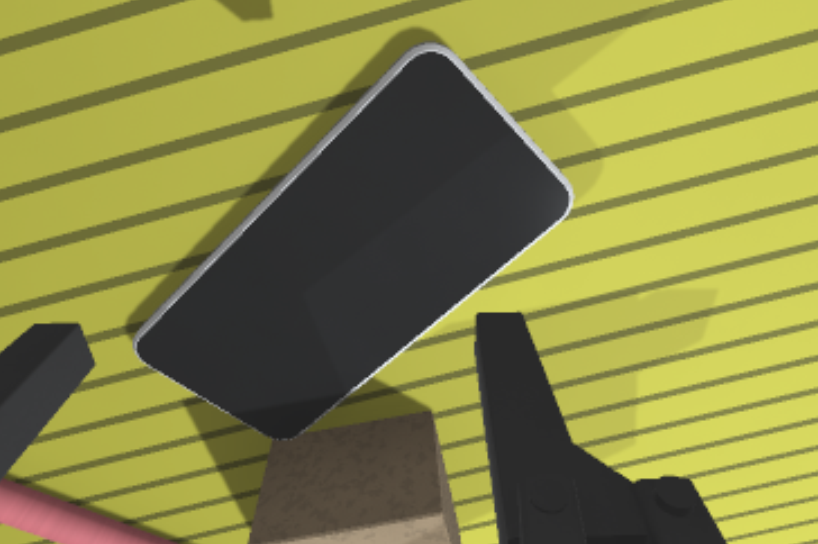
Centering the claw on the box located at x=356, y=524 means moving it 0.1 inches to the right and 4.4 inches down.
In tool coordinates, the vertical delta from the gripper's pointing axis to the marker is 6.3 inches down.
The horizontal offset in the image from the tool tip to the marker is 4.7 inches to the left.
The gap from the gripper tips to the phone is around 3.3 inches.
